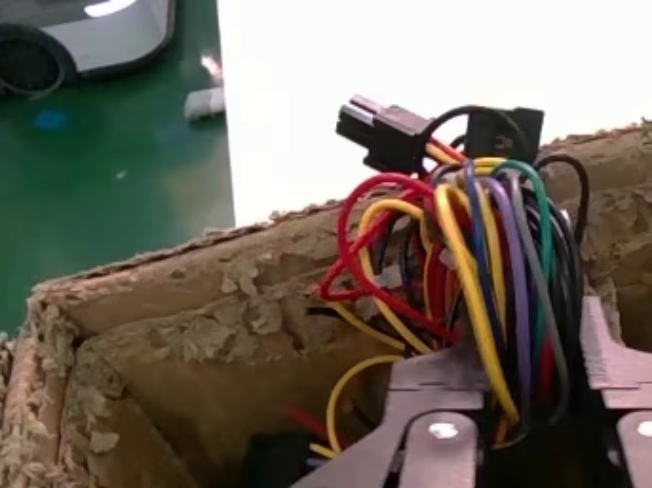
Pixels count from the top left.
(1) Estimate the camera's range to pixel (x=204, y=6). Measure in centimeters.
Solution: 221.4 centimeters
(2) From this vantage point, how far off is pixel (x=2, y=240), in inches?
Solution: 70.1 inches
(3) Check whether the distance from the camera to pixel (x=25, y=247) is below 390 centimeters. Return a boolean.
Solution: true
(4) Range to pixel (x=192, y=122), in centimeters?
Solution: 188.8 centimeters
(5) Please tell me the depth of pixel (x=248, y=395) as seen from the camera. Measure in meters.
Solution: 0.216 meters
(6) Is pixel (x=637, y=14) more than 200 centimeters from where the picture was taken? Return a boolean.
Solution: false
